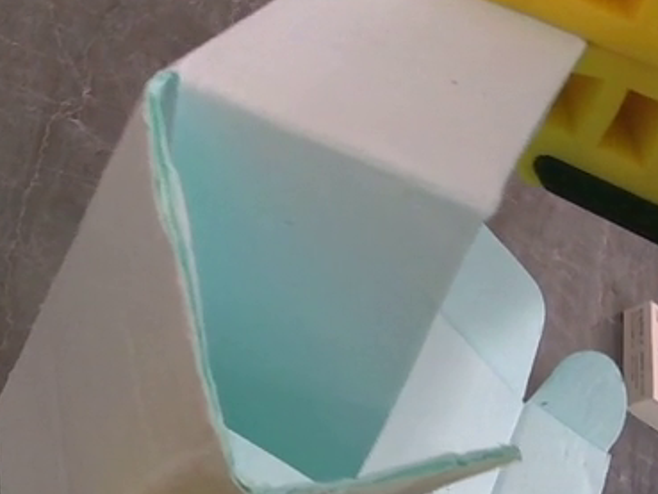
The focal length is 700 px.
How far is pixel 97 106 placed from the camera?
22.4 cm

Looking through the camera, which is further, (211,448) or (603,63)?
(603,63)

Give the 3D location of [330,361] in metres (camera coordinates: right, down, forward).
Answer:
(0.000, 0.014, 0.084)

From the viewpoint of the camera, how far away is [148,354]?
0.256 ft

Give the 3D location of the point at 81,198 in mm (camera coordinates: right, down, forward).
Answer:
(-74, -14, 205)

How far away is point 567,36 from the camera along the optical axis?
0.104 meters

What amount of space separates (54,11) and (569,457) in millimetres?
250

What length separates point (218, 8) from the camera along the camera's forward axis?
0.910 ft

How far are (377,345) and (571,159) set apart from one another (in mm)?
53

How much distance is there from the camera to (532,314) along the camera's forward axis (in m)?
0.305

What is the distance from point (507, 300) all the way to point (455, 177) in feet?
0.778

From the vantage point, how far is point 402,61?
89 millimetres

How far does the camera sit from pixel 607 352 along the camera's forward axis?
0.327 metres

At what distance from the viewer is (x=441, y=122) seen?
8.0 centimetres

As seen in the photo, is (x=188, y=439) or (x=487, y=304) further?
(x=487, y=304)

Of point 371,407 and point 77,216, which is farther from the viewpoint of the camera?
point 77,216

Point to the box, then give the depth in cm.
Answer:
(327, 286), 8.0 cm
